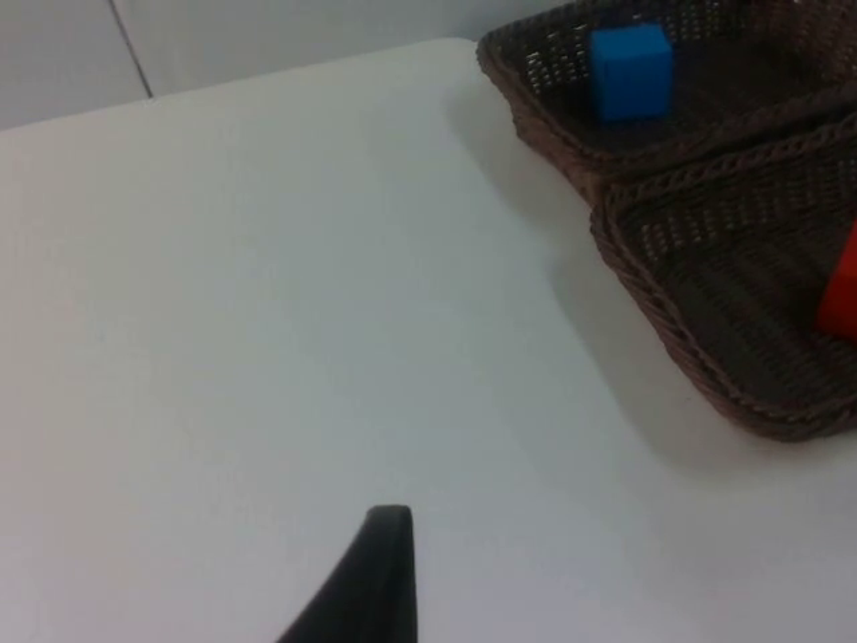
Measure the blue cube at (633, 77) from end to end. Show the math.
Real span ≈ 6.5 cm
Endpoints: (628, 27), (637, 117)
Apparent span = √((637 - 628)² + (117 - 27)²) = 90 px
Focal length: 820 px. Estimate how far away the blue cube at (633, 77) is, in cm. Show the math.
Distance from the camera = focal length × real span / apparent span = 820 × 6.5 / 90 = 59.2 cm
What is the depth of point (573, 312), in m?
0.53
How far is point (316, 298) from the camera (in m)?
0.55
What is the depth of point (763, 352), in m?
0.48
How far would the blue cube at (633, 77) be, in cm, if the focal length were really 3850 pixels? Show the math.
Distance from the camera = focal length × real span / apparent span = 3850 × 6.5 / 90 = 278.1 cm
